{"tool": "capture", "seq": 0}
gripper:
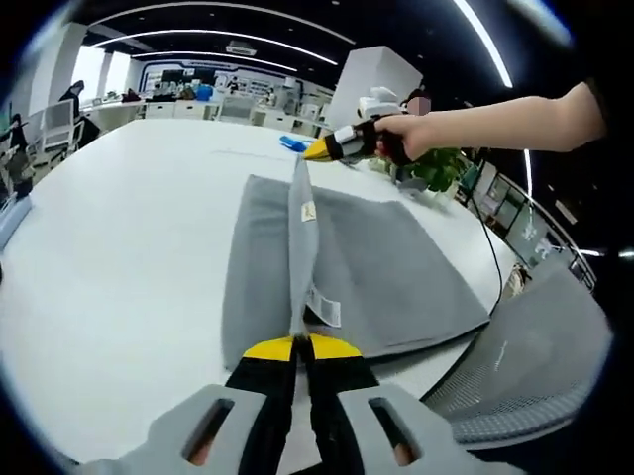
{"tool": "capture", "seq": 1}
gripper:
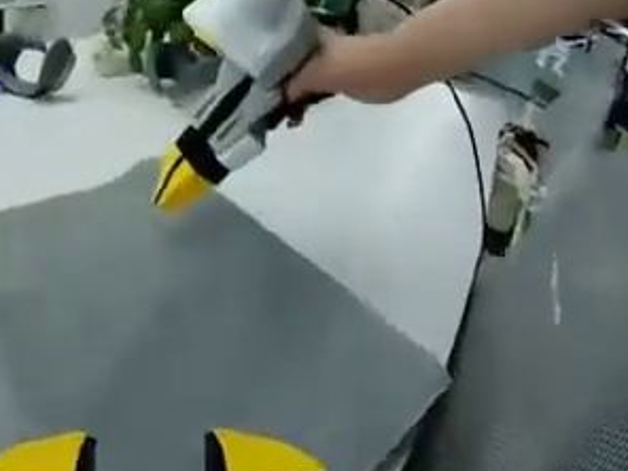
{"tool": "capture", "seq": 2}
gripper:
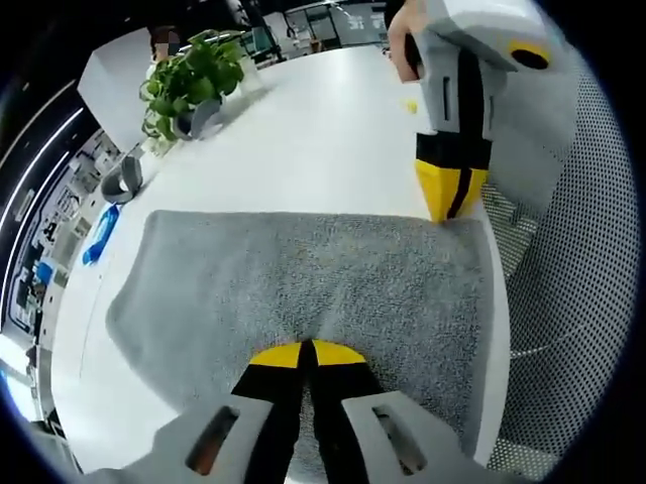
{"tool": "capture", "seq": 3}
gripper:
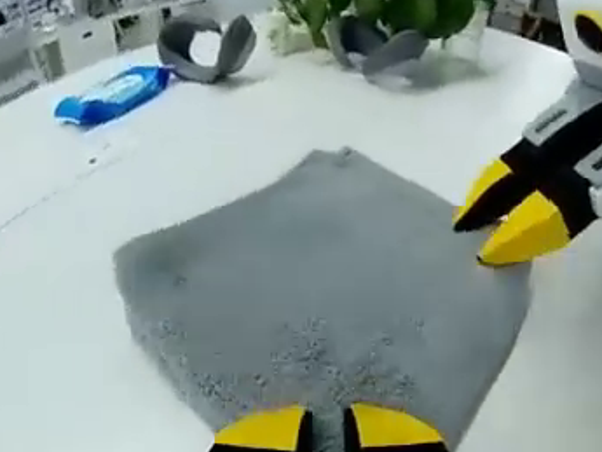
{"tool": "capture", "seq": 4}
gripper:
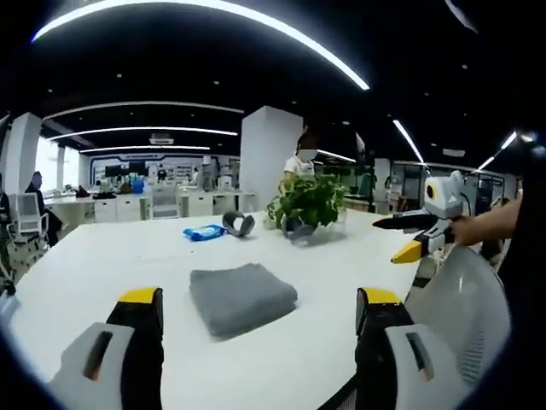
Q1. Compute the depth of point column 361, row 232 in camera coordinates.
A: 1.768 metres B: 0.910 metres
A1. B: 0.910 metres

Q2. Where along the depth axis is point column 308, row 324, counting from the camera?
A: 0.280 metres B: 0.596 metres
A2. A: 0.280 metres

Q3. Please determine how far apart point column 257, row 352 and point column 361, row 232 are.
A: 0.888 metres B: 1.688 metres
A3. A: 0.888 metres

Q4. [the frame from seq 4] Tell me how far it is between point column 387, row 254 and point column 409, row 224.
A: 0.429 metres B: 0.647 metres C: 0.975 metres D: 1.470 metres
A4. A: 0.429 metres

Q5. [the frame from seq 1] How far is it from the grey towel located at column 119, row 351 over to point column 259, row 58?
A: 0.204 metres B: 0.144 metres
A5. A: 0.204 metres

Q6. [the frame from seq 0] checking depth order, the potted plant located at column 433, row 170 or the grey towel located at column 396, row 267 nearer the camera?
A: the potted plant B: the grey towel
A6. B: the grey towel

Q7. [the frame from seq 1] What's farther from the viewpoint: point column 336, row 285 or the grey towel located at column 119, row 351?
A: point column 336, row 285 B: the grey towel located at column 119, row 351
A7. A: point column 336, row 285

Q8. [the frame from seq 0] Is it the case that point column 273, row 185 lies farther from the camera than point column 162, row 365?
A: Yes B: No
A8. A: Yes

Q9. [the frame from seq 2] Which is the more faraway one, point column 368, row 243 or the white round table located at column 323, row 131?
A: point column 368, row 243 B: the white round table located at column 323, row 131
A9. B: the white round table located at column 323, row 131

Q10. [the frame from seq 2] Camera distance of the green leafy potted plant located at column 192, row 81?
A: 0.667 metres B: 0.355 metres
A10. B: 0.355 metres

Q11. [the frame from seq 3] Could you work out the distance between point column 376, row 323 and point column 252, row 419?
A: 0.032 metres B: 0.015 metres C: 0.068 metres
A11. C: 0.068 metres

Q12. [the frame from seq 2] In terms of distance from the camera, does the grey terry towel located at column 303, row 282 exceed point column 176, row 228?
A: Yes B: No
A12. B: No

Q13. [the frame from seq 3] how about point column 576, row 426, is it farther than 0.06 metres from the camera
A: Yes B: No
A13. A: Yes

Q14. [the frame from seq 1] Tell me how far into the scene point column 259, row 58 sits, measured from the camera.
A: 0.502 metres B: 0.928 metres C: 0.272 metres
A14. C: 0.272 metres

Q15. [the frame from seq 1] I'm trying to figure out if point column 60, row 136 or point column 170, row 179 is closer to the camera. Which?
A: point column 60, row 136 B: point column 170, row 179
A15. B: point column 170, row 179

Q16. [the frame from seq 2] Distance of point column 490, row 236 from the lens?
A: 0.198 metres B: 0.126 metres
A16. B: 0.126 metres

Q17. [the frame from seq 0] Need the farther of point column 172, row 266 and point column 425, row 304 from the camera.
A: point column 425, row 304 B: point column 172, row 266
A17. A: point column 425, row 304

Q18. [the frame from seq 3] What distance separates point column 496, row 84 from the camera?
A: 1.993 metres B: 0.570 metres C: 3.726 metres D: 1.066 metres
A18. B: 0.570 metres

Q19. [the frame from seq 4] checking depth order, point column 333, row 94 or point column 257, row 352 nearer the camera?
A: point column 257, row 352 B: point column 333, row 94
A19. A: point column 257, row 352

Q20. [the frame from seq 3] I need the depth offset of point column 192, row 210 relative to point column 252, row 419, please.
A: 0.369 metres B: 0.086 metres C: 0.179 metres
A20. C: 0.179 metres

